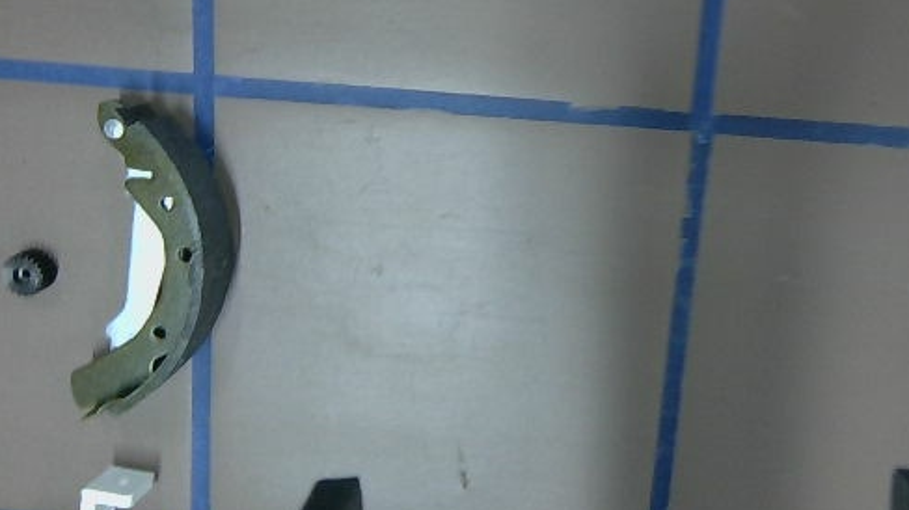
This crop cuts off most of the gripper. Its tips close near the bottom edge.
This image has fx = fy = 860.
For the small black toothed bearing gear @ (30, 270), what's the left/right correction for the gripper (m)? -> 0.273 m left, approximately.
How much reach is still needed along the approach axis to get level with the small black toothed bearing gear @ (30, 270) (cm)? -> Roughly 26.3 cm ahead of the tips.
